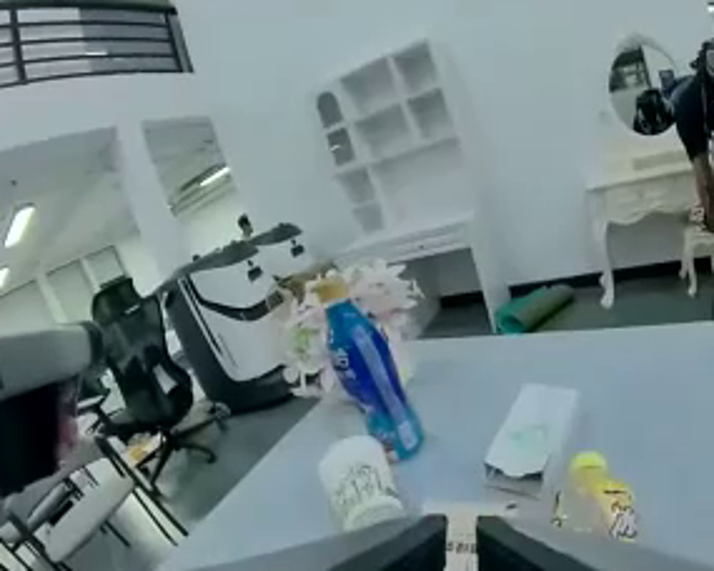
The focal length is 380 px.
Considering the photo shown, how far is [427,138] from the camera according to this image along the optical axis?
249.1 centimetres

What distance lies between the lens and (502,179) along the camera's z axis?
2.419 metres

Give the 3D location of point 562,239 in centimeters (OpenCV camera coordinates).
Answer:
(140.4, -35.5, 236.2)

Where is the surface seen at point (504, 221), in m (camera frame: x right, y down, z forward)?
(1.021, -0.472, 2.515)

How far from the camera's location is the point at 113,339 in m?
1.951

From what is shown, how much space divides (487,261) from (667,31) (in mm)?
1895

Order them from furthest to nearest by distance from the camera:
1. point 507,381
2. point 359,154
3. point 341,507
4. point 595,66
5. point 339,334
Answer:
point 359,154 > point 595,66 > point 507,381 > point 339,334 > point 341,507

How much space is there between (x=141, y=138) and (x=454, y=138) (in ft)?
8.399

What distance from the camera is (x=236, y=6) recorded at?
3012mm

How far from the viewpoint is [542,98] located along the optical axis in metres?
2.124

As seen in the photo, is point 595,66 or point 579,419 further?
point 595,66

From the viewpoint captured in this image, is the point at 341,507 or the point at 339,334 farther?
the point at 339,334

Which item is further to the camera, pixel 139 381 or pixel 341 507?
pixel 139 381

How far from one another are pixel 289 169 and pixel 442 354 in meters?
2.937

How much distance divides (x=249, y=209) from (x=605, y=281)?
3114 millimetres

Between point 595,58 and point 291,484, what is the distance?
2678mm

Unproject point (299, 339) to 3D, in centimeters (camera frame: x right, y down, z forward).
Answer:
(-8.1, 7.4, 53.2)

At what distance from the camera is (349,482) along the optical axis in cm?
32.2

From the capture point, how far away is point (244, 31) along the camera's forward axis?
304.8 cm

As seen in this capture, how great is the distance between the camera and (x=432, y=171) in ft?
8.463

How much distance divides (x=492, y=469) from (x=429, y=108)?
2.542m

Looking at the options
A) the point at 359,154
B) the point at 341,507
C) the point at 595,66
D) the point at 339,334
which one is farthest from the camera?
the point at 359,154

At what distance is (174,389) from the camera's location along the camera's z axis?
2.162m
